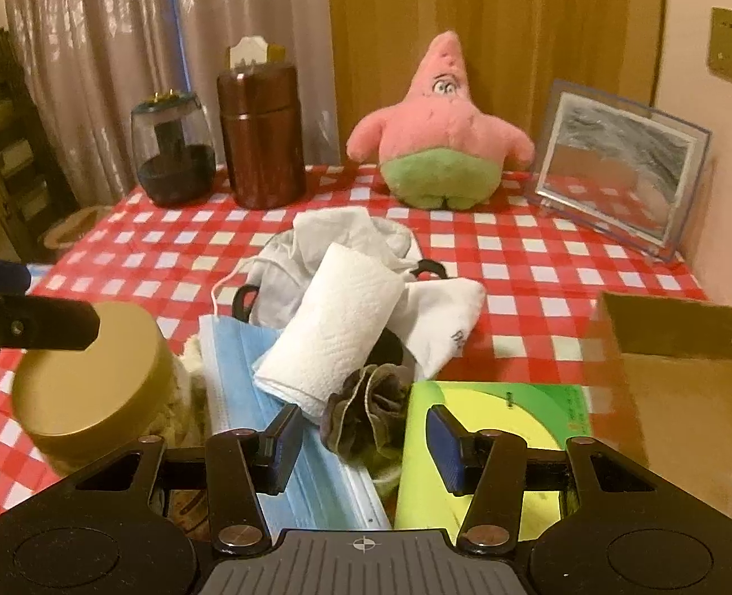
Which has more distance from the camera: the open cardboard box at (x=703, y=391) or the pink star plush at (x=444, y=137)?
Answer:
The pink star plush.
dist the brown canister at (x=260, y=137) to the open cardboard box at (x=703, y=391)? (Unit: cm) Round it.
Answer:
57 cm.
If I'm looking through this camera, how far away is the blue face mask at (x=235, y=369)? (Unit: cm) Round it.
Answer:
24 cm.
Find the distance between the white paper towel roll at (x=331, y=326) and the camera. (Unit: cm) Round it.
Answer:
25 cm.
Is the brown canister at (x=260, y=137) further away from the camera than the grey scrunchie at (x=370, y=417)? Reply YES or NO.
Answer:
YES.
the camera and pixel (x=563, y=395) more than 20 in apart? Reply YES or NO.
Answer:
NO.
